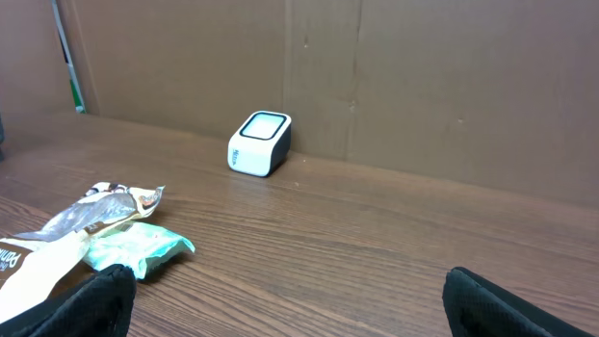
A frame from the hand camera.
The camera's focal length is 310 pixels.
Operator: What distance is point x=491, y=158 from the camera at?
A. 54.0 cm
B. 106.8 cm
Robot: A
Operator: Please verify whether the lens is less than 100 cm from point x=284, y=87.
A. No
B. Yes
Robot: B
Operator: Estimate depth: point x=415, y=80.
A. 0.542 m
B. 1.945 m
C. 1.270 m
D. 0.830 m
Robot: A
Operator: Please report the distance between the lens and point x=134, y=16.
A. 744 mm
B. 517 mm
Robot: A
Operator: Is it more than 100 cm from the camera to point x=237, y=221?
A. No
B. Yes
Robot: A
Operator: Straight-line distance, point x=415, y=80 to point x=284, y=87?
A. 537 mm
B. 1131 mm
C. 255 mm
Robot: C
